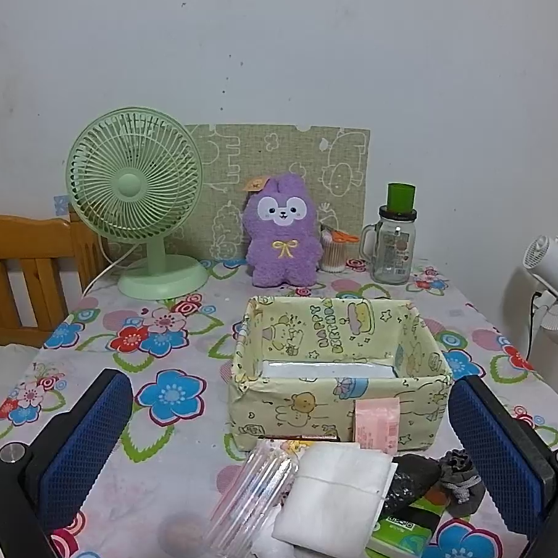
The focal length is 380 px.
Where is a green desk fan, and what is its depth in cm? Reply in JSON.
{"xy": [132, 167], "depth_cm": 49.2}
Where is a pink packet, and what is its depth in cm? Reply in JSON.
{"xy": [376, 418], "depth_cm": 29.3}
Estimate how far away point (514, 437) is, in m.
0.073
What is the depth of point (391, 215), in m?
0.660
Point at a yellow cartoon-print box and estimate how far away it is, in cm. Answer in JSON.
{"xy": [283, 329], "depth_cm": 43.9}
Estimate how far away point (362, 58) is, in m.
0.669
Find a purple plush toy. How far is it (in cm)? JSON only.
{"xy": [279, 215], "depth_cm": 67.8}
